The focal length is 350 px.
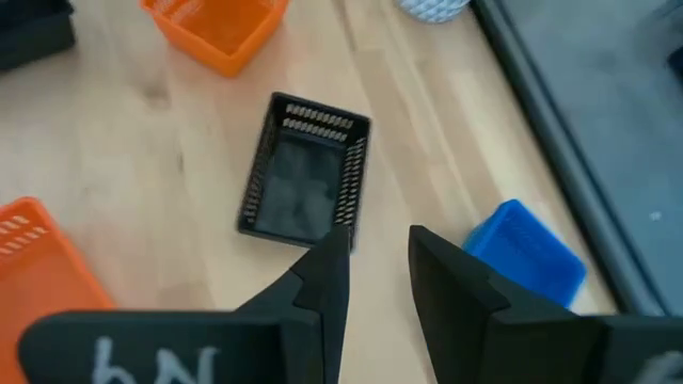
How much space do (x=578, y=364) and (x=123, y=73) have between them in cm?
45.8

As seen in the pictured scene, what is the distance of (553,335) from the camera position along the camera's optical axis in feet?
0.143

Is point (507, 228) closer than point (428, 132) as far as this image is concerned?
Yes

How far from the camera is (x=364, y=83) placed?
18.06 inches

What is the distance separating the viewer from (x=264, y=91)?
0.417 metres

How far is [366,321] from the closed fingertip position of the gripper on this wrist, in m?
0.273

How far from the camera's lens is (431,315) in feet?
0.275

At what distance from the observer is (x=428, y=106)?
18.67 inches

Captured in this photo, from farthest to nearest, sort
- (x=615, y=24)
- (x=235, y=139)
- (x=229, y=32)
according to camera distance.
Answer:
(x=615, y=24), (x=229, y=32), (x=235, y=139)

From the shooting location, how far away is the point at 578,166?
1.602 ft

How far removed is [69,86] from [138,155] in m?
0.105

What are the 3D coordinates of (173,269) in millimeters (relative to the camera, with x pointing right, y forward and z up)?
(-156, 328, -73)

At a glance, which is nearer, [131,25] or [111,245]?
[111,245]

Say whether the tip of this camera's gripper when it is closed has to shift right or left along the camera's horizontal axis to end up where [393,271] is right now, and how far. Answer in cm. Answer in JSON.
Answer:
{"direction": "right", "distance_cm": 5.1}

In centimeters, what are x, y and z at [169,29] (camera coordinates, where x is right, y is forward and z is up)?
(-18.1, 36.9, 17.7)

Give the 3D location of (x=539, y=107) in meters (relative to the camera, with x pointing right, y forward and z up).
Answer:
(0.296, 0.503, 0.126)

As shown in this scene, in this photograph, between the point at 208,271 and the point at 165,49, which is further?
the point at 165,49

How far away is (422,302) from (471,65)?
51.6 centimetres

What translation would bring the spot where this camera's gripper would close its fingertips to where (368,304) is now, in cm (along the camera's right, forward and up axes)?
(2.2, 25.4, -9.8)

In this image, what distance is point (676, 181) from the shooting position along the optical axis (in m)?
1.750

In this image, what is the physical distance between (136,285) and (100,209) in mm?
82

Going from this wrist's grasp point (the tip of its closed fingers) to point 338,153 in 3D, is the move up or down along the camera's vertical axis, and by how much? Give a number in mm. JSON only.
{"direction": "up", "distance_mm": 66}

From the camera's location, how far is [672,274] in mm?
1479

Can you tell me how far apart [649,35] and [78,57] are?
115.63 inches

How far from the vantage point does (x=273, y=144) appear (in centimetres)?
39.5

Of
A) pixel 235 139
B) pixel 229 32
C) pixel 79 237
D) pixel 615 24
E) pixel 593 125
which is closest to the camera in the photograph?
pixel 79 237

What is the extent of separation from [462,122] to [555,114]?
0.516 ft
